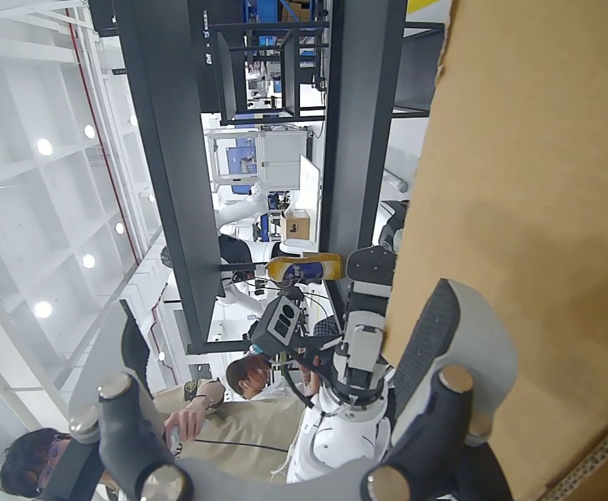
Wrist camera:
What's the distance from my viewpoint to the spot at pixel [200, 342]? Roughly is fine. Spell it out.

Sixty centimetres.

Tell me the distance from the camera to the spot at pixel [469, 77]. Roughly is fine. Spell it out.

Sixteen centimetres.

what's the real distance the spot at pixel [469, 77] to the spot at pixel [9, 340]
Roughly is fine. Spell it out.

Four hundred fifty-nine centimetres.

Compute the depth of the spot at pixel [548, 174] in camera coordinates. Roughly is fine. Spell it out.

Twelve centimetres.

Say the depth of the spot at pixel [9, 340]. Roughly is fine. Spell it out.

Three hundred four centimetres.

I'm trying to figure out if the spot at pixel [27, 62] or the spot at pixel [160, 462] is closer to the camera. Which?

The spot at pixel [160, 462].

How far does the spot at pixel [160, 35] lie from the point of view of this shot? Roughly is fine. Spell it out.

Forty-five centimetres.

